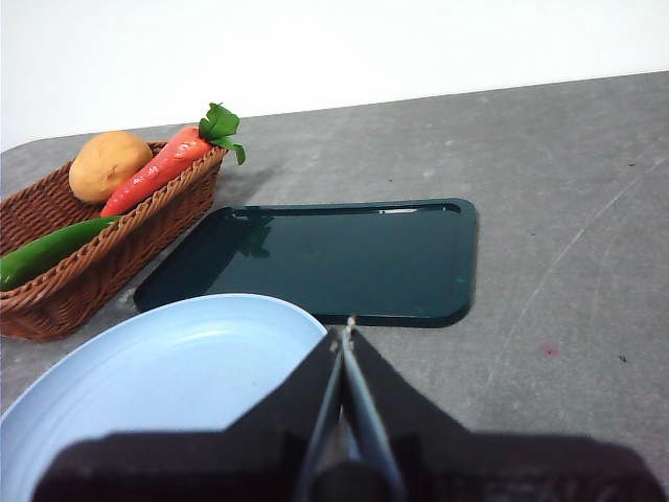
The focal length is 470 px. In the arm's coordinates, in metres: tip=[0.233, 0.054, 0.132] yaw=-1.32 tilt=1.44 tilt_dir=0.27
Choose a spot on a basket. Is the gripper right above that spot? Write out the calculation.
Basket: at (45, 309)
Where the gripper would land: below the picture
Gap right in the picture ≈ -0.219 m
Gap up in the picture ≈ 0.175 m
Picture right, in the arm's axes = (cos(yaw), sin(yaw)) = (cos(-1.32), sin(-1.32)) = (0.248, -0.969)
Picture up, in the arm's axes = (-sin(yaw), cos(yaw)) = (0.969, 0.248)
Move = gap right * picture right + gap up * picture up = -0.219 * (0.248, -0.969) + 0.175 * (0.969, 0.248) = (0.115, 0.256) m
New position = tip + move = (0.233, 0.054) + (0.115, 0.256) = (0.348, 0.310) m
Distance to move = sqrt(0.115^2 + 0.256^2) = 0.281 m
Lined up (within 0.02 m)? 0.281 >= 0.02, so no
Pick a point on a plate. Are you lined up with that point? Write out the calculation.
Plate: at (191, 363)
Where the gripper would land: below the picture
Gap right in the picture ≈ -0.112 m
Gap up in the picture ≈ 0.135 m
Picture right, in the arm's axes = (cos(yaw), sin(yaw)) = (cos(-1.32), sin(-1.32)) = (0.248, -0.969)
Picture up, in the arm's axes = (-sin(yaw), cos(yaw)) = (0.969, 0.248)
Move = gap right * picture right + gap up * picture up = -0.112 * (0.248, -0.969) + 0.135 * (0.969, 0.248) = (0.103, 0.142) m
New position = tip + move = (0.233, 0.054) + (0.103, 0.142) = (0.336, 0.196) m
Distance to move = sqrt(0.103^2 + 0.142^2) = 0.175 m
Lined up (within 0.02 m)? 0.175 >= 0.02, so no
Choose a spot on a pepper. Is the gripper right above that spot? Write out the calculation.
Pepper: at (33, 258)
Where the gripper would land: below the picture
Gap right in the picture ≈ -0.271 m
Gap up in the picture ≈ 0.250 m
Picture right, in the arm's axes = (cos(yaw), sin(yaw)) = (cos(-1.32), sin(-1.32)) = (0.248, -0.969)
Picture up, in the arm's axes = (-sin(yaw), cos(yaw)) = (0.969, 0.248)
Move = gap right * picture right + gap up * picture up = -0.271 * (0.248, -0.969) + 0.250 * (0.969, 0.248) = (0.175, 0.325) m
New position = tip + move = (0.233, 0.054) + (0.175, 0.325) = (0.408, 0.379) m
Distance to move = sqrt(0.175^2 + 0.325^2) = 0.369 m
Lined up (within 0.02 m)? 0.369 >= 0.02, so no
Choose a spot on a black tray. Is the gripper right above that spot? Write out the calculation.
Black tray: at (389, 264)
Where the gripper would land: below the picture
Gap right in the picture ≈ 0.022 m
Gap up in the picture ≈ 0.216 m
Picture right, in the arm's axes = (cos(yaw), sin(yaw)) = (cos(-1.32), sin(-1.32)) = (0.248, -0.969)
Picture up, in the arm's axes = (-sin(yaw), cos(yaw)) = (0.969, 0.248)
Move = gap right * picture right + gap up * picture up = 0.022 * (0.248, -0.969) + 0.216 * (0.969, 0.248) = (0.215, 0.032) m
New position = tip + move = (0.233, 0.054) + (0.215, 0.032) = (0.448, 0.086) m
Distance to move = sqrt(0.215^2 + 0.032^2) = 0.217 m
Lined up (within 0.02 m)? 0.217 >= 0.02, so no
